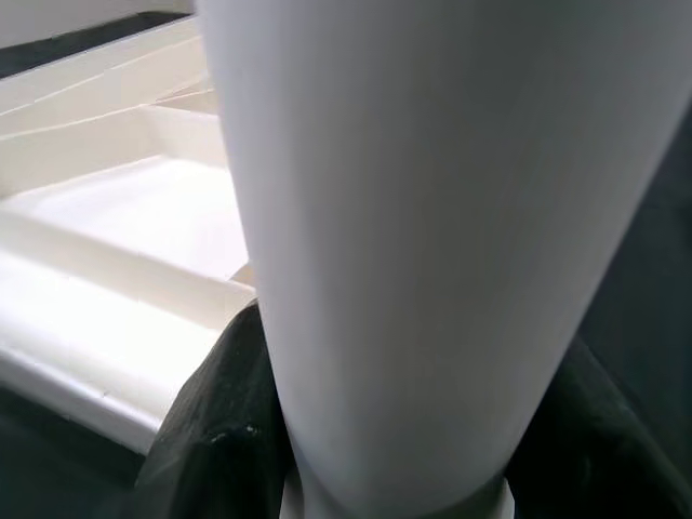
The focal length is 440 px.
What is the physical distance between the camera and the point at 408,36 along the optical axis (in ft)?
0.126

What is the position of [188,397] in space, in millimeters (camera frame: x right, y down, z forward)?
(-22, 20, 61)

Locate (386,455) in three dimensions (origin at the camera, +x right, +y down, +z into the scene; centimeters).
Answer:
(0.5, 2.6, 5.6)

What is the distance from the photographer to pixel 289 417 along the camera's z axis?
0.060 m

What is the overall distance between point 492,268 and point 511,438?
0.024 meters

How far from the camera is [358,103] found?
0.141ft

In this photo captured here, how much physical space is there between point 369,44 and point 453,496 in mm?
56

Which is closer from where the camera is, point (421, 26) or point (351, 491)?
point (421, 26)

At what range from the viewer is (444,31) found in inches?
1.49

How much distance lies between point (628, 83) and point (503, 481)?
54mm

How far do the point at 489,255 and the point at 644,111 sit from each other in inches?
0.83

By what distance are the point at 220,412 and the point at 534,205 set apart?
4.6cm

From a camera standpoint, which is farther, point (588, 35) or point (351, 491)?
point (351, 491)

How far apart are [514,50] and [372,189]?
0.061ft

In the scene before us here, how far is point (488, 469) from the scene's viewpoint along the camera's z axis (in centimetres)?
5.9

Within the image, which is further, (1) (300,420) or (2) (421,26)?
(1) (300,420)

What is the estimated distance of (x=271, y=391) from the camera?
60 millimetres

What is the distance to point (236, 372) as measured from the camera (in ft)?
0.203

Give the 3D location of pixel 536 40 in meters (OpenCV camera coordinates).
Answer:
(0.017, -0.019, 0.038)

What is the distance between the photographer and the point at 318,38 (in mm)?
41

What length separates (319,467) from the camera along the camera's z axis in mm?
61
